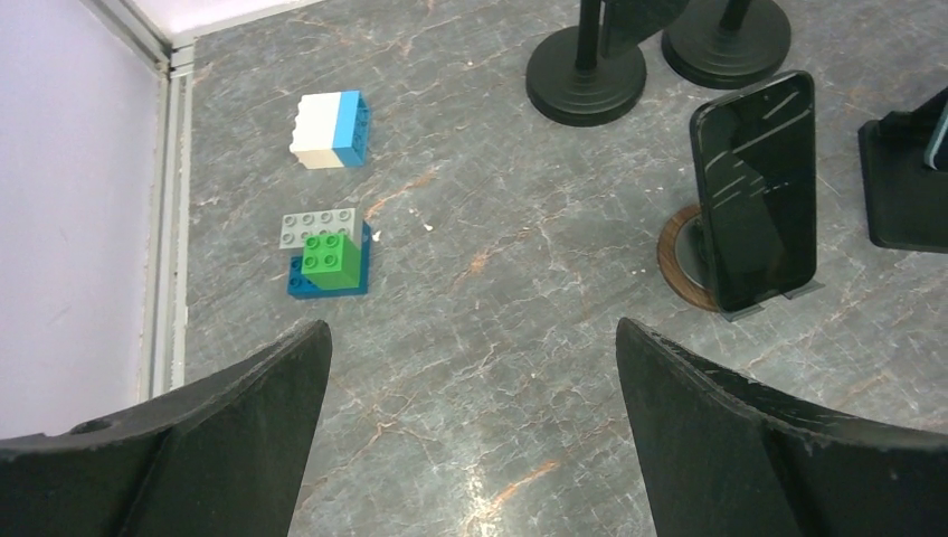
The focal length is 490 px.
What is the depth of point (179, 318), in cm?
43.1
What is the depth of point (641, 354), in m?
0.124
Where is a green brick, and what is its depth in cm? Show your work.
Location: (330, 252)
Edges: (303, 261), (360, 261)
Apparent size = 360 - 303 = 57 px
Physical size ≈ 4.4 cm
Distance = focal length * physical size / apparent size = 490 * 4.4 / 57 = 37.8 cm
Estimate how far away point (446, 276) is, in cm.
41.0
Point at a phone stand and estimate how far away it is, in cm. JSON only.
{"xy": [907, 189], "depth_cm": 37.7}
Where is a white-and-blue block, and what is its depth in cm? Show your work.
Location: (330, 133)
Edges: (294, 129), (368, 129)
Apparent size = 368 - 294 = 74 px
Physical size ≈ 6.7 cm
Distance = focal length * physical size / apparent size = 490 * 6.7 / 74 = 44.4 cm
